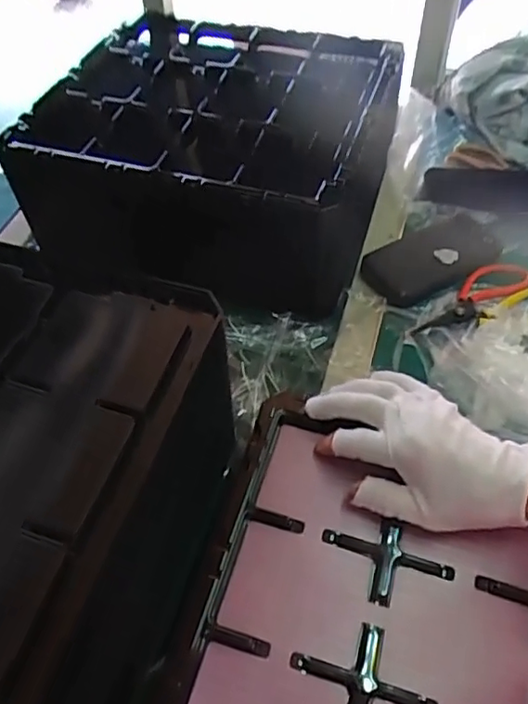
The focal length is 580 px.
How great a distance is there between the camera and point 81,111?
0.629 metres

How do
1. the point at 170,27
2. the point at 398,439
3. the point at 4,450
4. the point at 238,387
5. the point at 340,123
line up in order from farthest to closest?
the point at 170,27 → the point at 340,123 → the point at 238,387 → the point at 398,439 → the point at 4,450

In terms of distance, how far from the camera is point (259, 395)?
0.567m

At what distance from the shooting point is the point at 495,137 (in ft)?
2.564

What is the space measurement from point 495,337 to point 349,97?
11.75 inches

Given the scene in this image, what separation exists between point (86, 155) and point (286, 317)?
0.836 feet

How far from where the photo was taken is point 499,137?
0.779m

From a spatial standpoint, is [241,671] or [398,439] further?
[398,439]

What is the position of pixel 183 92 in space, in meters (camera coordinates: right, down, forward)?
(-0.098, -0.314, 0.704)

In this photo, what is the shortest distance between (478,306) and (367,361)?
144 mm

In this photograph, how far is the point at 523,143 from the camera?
0.776 metres

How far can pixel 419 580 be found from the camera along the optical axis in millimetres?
387

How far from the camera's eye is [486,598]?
38.2cm

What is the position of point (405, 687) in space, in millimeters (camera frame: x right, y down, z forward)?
(86, 203, 349)

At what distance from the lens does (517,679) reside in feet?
1.162

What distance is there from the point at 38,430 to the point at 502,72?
0.736m

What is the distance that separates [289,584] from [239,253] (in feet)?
1.149

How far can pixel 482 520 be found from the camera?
378 millimetres

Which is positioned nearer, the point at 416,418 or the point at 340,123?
the point at 416,418

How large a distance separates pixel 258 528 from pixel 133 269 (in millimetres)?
379

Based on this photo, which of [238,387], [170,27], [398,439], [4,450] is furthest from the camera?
[170,27]

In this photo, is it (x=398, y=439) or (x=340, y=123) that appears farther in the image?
(x=340, y=123)

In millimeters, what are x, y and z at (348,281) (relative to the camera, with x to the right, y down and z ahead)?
(91, -76, 627)
